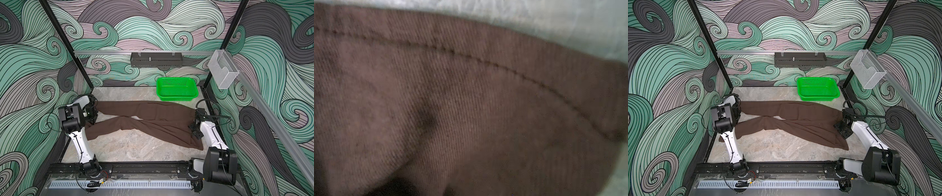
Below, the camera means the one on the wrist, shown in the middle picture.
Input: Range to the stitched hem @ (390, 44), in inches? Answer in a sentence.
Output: The distance from the camera to the stitched hem @ (390, 44) is 3.0in.
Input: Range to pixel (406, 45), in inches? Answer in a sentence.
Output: The distance from the camera to pixel (406, 45) is 3.0in.
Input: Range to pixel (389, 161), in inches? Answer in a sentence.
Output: The distance from the camera to pixel (389, 161) is 3.4in.
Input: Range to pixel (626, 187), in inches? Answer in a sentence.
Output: The distance from the camera to pixel (626, 187) is 3.2in.
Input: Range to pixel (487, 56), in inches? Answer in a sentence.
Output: The distance from the camera to pixel (487, 56) is 2.9in.
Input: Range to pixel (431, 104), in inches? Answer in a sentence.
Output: The distance from the camera to pixel (431, 104) is 3.2in.
